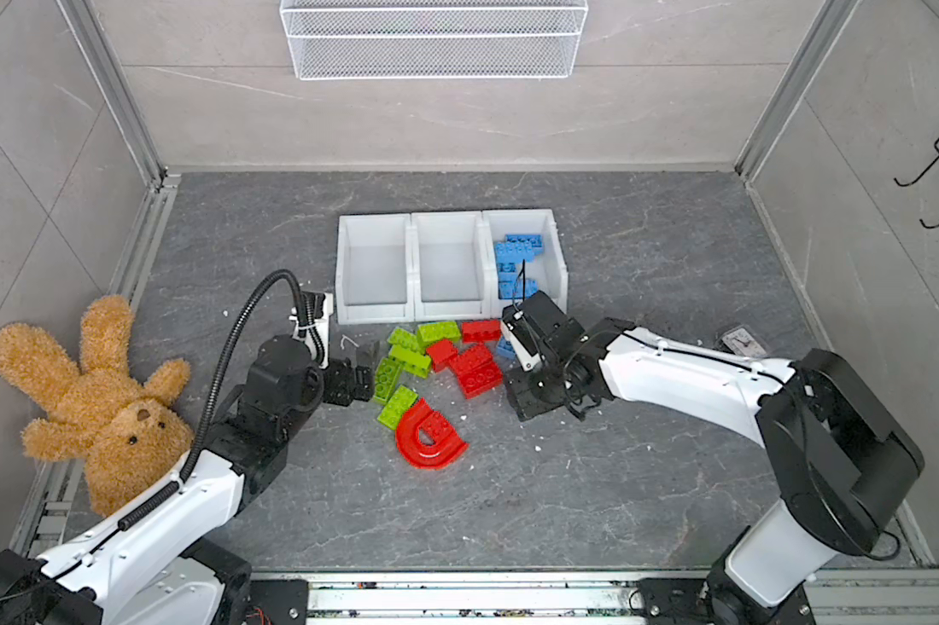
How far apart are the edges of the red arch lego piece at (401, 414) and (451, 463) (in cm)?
9.7
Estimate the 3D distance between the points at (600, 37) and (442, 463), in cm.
72.9
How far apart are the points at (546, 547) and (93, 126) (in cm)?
96.9
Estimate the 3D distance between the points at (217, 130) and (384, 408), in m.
0.633
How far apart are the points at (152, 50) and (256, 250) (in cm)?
38.4
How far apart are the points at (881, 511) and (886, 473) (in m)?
0.031
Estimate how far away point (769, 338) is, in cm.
100.1
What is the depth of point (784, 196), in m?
1.181
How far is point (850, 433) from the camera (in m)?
0.498
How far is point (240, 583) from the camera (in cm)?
66.3
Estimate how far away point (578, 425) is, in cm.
90.3
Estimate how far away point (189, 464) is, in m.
0.567
